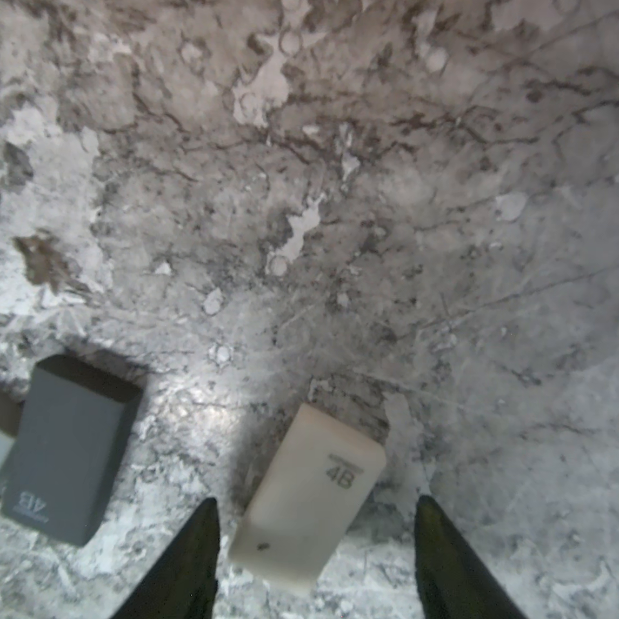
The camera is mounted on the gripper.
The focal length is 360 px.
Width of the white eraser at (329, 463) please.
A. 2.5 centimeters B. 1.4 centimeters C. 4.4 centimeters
A.
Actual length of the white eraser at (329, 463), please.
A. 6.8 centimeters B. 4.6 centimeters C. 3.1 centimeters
B.
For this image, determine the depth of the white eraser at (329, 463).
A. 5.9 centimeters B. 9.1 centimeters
B.
